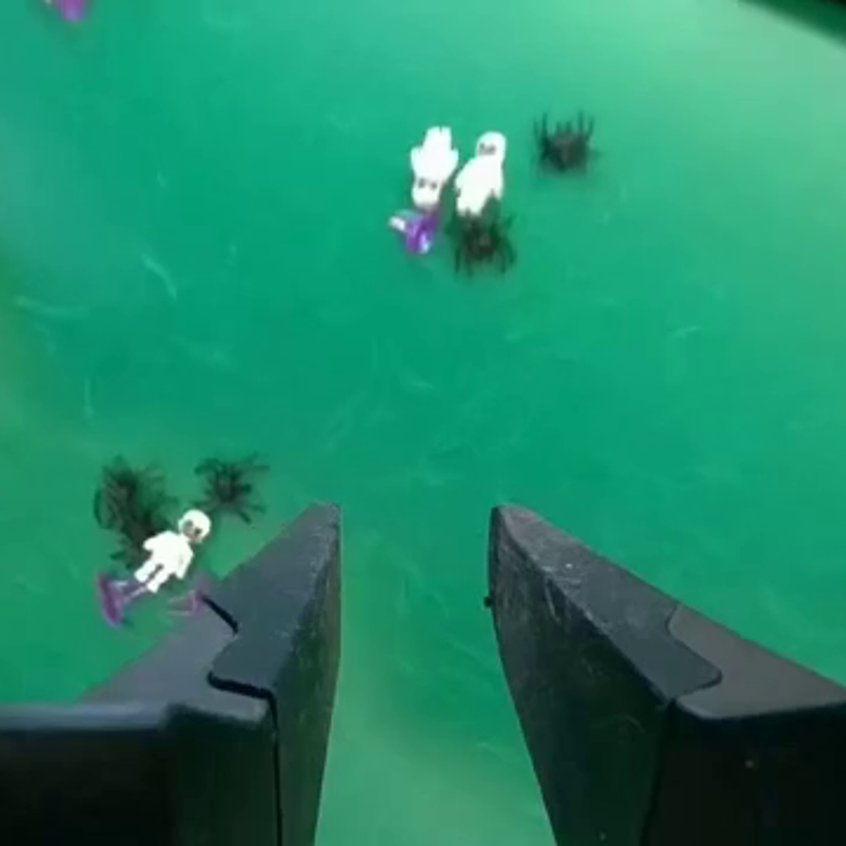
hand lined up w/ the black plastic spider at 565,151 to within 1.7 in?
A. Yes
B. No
B
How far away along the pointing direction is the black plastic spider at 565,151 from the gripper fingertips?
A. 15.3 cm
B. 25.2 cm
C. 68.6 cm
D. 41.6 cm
B
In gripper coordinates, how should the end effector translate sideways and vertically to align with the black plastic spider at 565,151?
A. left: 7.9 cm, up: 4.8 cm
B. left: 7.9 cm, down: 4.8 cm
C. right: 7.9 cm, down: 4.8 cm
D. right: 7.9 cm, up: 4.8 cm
D
